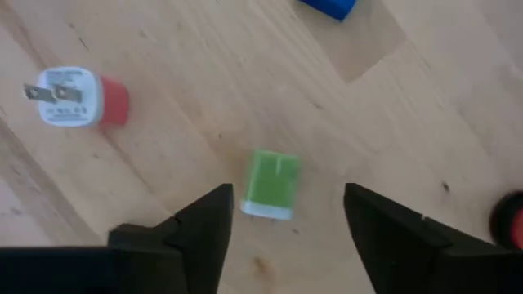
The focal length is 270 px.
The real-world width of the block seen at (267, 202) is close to 2.8 cm.
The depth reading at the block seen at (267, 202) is 14.6 cm.
